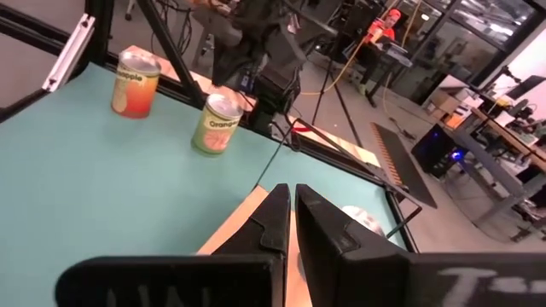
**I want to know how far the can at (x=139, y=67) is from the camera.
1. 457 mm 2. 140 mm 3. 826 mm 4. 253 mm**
1.

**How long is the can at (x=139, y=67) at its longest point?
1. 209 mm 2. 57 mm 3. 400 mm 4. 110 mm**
4.

